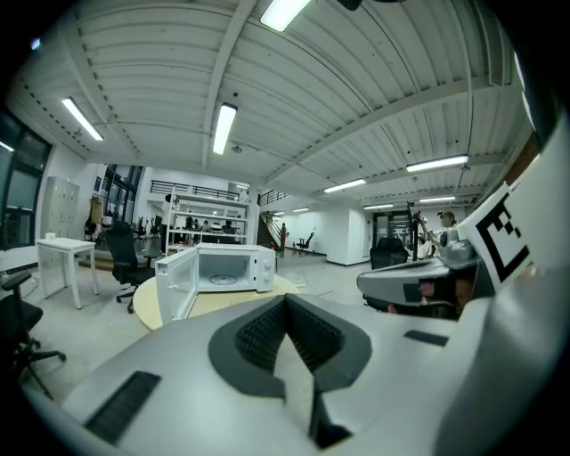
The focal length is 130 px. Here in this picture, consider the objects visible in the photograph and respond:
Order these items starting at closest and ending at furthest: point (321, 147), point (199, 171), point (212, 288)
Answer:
1. point (212, 288)
2. point (321, 147)
3. point (199, 171)

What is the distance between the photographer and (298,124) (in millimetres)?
1921

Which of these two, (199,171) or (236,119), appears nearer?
(236,119)

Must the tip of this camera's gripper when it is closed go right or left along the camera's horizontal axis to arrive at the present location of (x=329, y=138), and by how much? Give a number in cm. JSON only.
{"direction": "right", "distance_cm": 81.5}

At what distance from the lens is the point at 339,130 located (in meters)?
1.909

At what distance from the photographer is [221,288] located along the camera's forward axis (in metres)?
0.669

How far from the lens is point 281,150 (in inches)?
107.07

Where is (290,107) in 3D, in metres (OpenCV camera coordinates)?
(0.100, -1.788, 1.580)

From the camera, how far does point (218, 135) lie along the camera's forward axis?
1736 millimetres

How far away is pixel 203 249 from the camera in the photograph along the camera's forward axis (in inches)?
25.01

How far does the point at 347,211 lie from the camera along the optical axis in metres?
5.066

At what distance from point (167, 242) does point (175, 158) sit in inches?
89.93

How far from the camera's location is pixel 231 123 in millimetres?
1491

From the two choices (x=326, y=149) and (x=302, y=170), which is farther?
(x=302, y=170)

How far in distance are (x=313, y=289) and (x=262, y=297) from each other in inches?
95.42

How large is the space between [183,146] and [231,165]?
1.328 meters

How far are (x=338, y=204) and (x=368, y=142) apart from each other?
3.422 m

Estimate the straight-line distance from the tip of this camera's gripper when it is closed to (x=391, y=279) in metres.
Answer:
0.103

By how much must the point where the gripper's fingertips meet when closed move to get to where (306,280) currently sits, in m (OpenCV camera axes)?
(0.581, 1.302, 3.209)

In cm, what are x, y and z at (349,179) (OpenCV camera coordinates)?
(204.1, -153.6, 381.2)

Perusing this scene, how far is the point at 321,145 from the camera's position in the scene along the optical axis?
7.504 feet

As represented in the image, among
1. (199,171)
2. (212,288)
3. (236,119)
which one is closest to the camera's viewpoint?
(212,288)

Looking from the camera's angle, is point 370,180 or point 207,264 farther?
point 370,180

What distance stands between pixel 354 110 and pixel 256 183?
3271mm

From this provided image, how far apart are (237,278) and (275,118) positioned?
2.351 metres

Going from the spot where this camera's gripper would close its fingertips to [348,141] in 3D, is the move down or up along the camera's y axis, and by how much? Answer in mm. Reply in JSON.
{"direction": "up", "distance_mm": 1727}

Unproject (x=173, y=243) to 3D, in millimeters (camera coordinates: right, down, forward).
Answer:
(-2864, 387, 2897)
